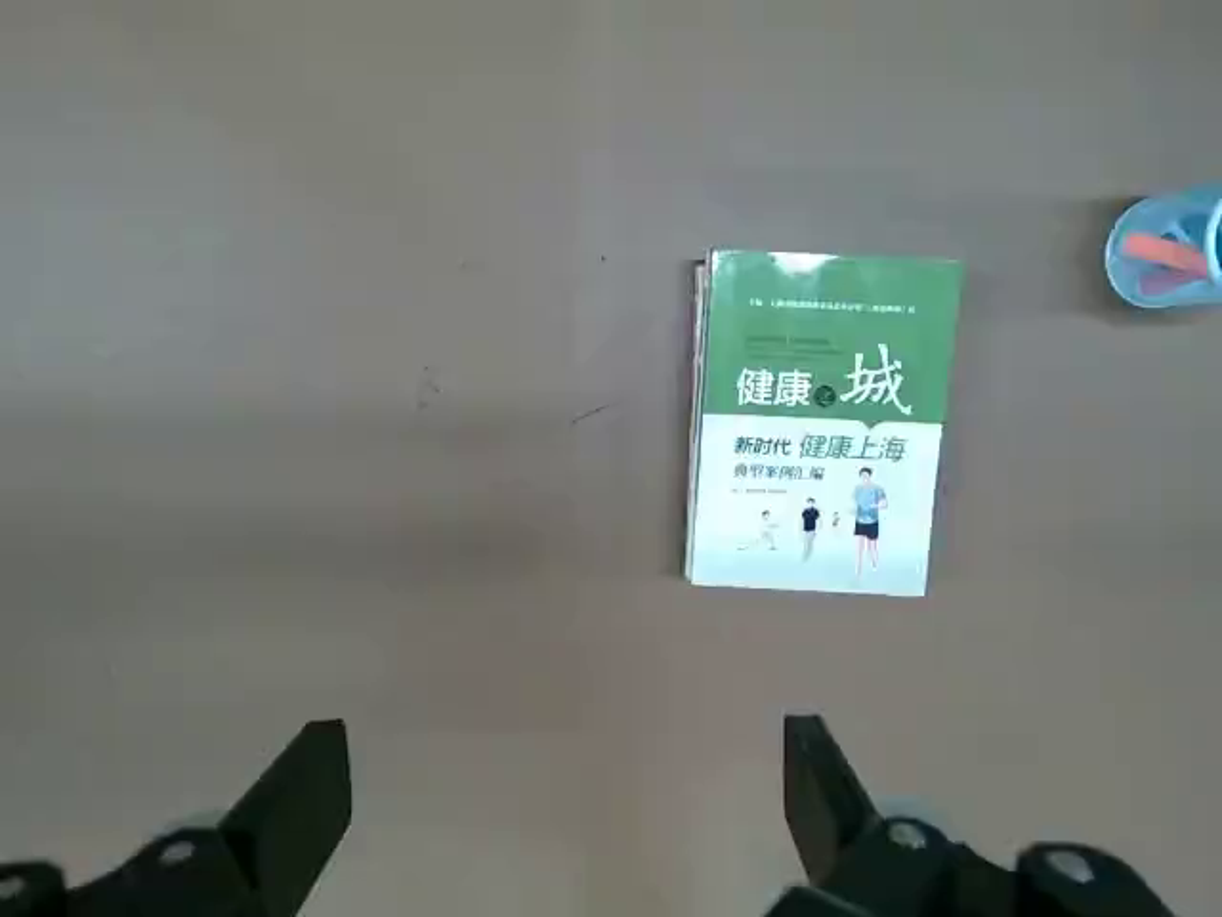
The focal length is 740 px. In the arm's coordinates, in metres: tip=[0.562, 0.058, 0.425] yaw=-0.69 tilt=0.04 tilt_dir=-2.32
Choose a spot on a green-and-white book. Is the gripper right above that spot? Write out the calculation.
Green-and-white book: at (820, 423)
Where the gripper would land: (605, 450)
Error right in the picture ≈ 0.153 m
Error up in the picture ≈ 0.024 m
Picture right, in the arm's axes = (cos(yaw), sin(yaw)) = (cos(-0.69), sin(-0.69)) = (0.771, -0.637)
Picture up, in the arm's axes = (-sin(yaw), cos(yaw)) = (0.637, 0.771)
Move = error right × picture right + error up × picture up = 0.153 × (0.771, -0.637) + 0.024 × (0.637, 0.771) = (0.133, -0.079) m
Goal = tip + move = (0.562, 0.058) + (0.133, -0.079) = (0.695, -0.021) m
Distance to move = √(0.133² + (-0.079)²) = 0.155 m
Lined up (within 0.02 m)? 0.155 ≥ 0.02, so no
